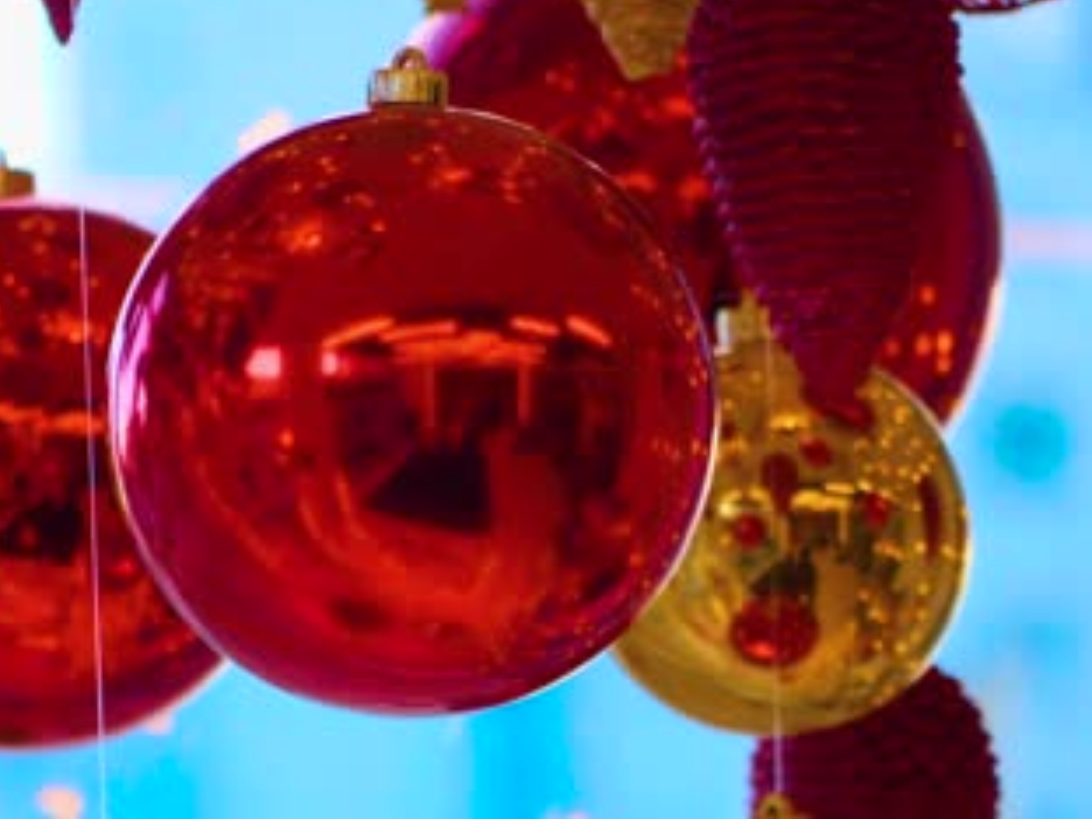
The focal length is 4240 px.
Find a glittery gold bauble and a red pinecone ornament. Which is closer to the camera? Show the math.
Glittery gold bauble: pixel (806, 554), depth ≈ 153.2 cm
Red pinecone ornament: pixel (824, 131), depth ≈ 138.7 cm
Compare the depths: 138.7 < 153.2
Answer: red pinecone ornament
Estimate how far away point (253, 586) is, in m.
1.139
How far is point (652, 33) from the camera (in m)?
1.442
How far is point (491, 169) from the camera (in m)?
1.148
